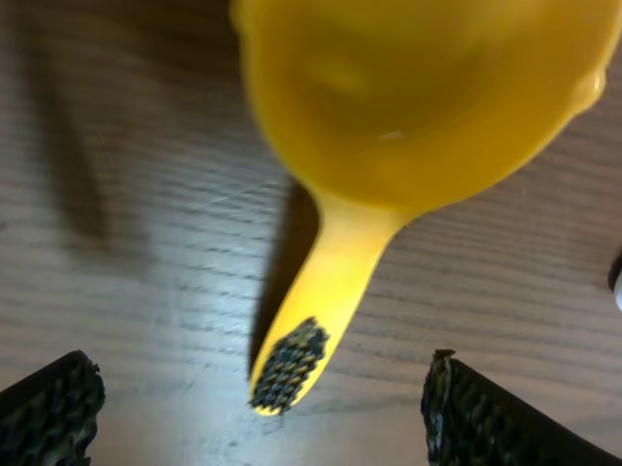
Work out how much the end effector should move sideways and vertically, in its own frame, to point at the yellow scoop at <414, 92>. 1.4in right, 2.3in up
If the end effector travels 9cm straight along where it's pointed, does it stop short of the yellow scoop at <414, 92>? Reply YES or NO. NO
